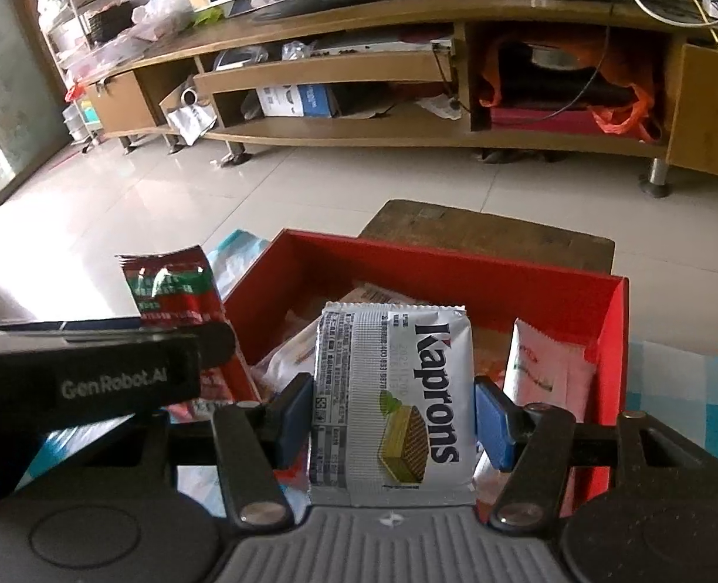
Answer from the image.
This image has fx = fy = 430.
1. Let me know the depth of the red box at pixel (616, 345). Give it in cm. Reply in plain English.
The image puts the red box at pixel (616, 345) at a depth of 24cm.
2. What's the spatial distance between the white wafer packet at pixel (393, 403) and the red box at pixel (616, 345)? Give it in cm. Reply in plain English.
Going straight from the white wafer packet at pixel (393, 403) to the red box at pixel (616, 345) covers 19cm.
3. Along the viewing direction, how far away is the point at (573, 250)? Give it in cm. Reply in plain English.
Measured from the camera, the point at (573, 250) is 40cm away.
4. Does the point at (555, 416) fall at a range of less than 5.5cm from the camera?
No
5. Please determine how far apart the point at (181, 392) and the point at (557, 57) are. Give it in cm. Reply in plain English.
The direct distance between the point at (181, 392) and the point at (557, 57) works out to 87cm.
